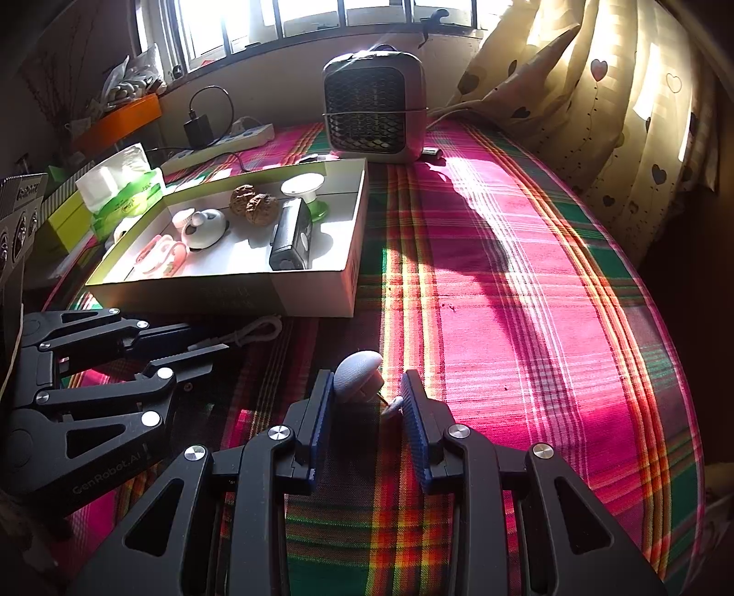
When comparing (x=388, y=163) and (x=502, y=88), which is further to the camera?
(x=502, y=88)

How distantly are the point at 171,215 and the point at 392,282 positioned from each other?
0.278 metres

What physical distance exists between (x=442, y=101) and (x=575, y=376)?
1.948 ft

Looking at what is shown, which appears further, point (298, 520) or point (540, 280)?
point (540, 280)

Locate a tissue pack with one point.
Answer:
(124,188)

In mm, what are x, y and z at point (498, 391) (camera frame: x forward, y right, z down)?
(121, 64, 40)

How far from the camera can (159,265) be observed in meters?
0.182

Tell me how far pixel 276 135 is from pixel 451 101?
34.9cm

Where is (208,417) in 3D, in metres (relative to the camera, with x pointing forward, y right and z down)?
(0.124, -0.082, 0.058)

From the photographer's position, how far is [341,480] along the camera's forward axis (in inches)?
4.05

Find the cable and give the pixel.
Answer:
(257, 328)

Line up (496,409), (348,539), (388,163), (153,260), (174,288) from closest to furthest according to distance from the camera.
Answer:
1. (348,539)
2. (496,409)
3. (174,288)
4. (153,260)
5. (388,163)

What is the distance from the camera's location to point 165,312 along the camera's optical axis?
0.167 metres

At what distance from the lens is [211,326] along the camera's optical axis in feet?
0.478

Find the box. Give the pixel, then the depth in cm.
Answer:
(230, 294), 14.6 cm

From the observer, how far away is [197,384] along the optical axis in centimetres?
11.4

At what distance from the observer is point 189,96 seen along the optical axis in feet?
1.500

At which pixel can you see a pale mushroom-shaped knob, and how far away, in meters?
(358,369), 0.109 meters

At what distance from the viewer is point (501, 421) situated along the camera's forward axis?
111mm

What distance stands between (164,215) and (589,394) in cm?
41.2

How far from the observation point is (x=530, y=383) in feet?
0.395
